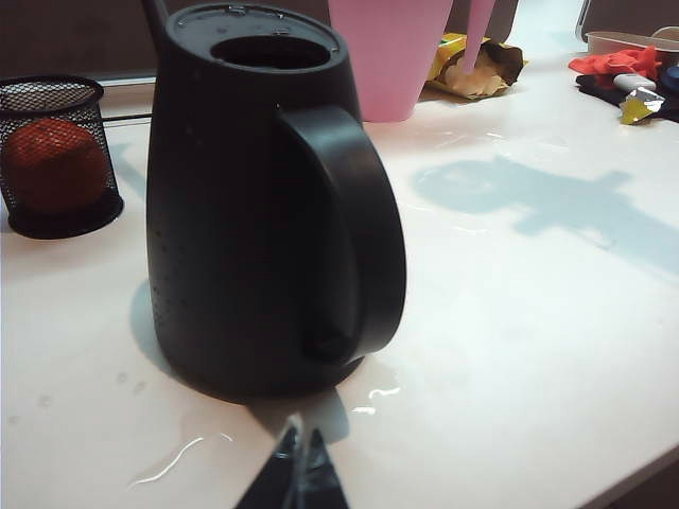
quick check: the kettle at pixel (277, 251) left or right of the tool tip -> To reach the kettle at pixel (277, 251), the hand has to go left.
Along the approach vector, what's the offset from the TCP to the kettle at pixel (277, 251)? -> Looking down the gripper's axis, the fingertips are behind the kettle at pixel (277, 251) by 0.116 m.
